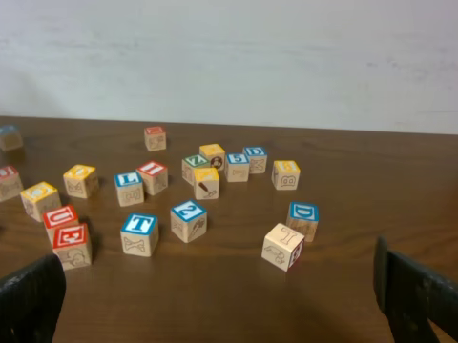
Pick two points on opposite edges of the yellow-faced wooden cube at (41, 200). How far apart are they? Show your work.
Actual size: about 4.2 cm
Endpoints: (25, 209), (57, 193)
Size in pixels = sqrt((57 - 25)^2 + (209 - 193)^2) = 36 px
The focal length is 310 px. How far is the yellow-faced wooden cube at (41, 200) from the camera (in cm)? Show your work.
Depth = focal length * actual size / size in pixels = 310 * 4.2 / 36 = 36.2 cm
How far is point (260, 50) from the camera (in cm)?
55.6
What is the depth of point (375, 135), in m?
0.618
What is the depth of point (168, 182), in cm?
43.6
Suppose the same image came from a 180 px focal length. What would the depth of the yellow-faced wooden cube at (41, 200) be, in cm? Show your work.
Depth = focal length * actual size / size in pixels = 180 * 4.2 / 36 = 21.0 cm
